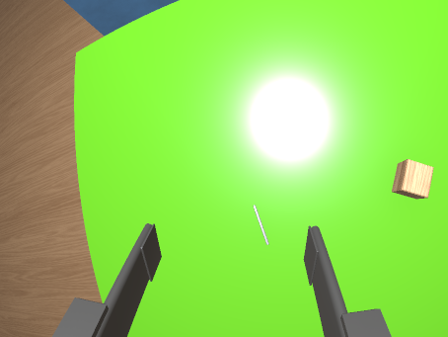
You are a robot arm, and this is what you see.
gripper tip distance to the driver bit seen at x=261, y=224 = 17.8 centimeters
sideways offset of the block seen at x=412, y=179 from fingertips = Right: 18.8 centimeters
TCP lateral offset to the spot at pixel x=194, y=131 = Left: 6.2 centimeters
